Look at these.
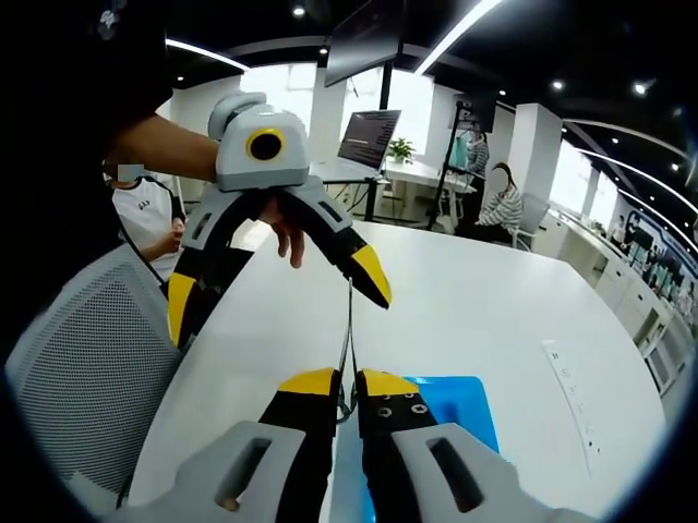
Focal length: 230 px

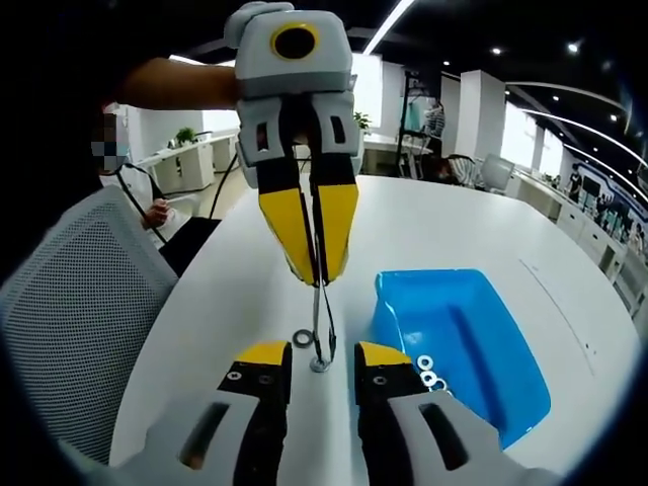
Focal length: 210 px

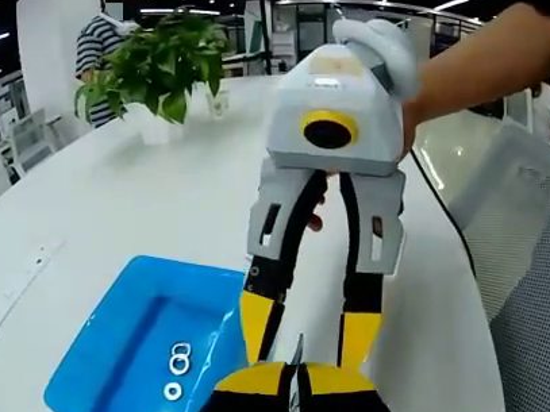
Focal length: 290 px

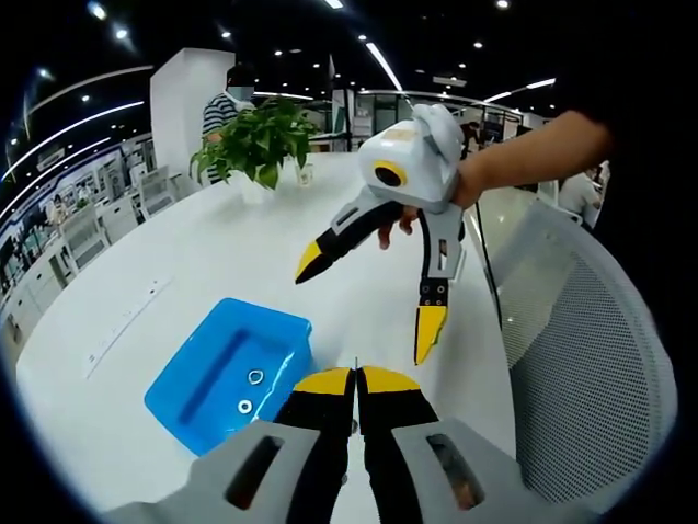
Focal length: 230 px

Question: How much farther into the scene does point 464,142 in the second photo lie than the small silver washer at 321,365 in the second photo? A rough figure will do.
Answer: ~291 cm

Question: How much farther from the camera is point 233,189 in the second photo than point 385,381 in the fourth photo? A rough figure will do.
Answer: 269 cm

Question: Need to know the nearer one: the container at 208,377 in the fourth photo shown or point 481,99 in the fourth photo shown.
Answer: the container at 208,377 in the fourth photo shown

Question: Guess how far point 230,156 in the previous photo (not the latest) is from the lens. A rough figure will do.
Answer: ~56 cm

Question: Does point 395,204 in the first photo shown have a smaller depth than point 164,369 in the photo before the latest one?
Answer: nope

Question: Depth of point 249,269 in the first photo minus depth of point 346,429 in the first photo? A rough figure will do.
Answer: ~22 cm

